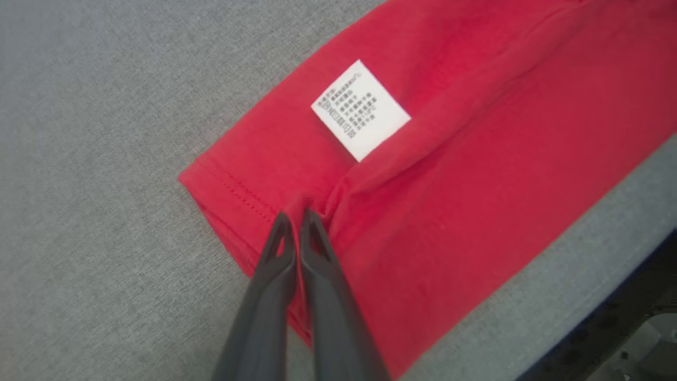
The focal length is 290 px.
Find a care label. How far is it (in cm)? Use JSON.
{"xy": [360, 111], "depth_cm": 11.4}
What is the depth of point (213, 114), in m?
0.148
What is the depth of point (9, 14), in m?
0.204
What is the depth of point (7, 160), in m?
0.160
